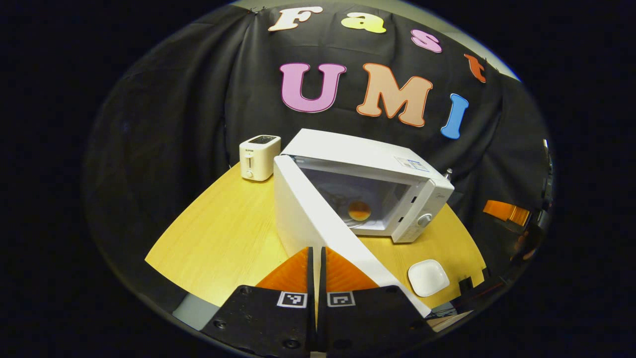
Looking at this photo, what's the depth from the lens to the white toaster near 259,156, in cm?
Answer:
55.1cm from the camera.
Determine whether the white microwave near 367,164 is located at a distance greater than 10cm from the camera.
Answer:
yes
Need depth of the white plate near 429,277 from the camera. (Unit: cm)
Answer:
Roughly 26.5cm from the viewpoint.
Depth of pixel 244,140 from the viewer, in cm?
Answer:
Estimated at 75.8cm.
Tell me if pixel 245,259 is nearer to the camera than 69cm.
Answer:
yes
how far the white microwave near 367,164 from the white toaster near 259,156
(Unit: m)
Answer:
My estimate is 0.406m.
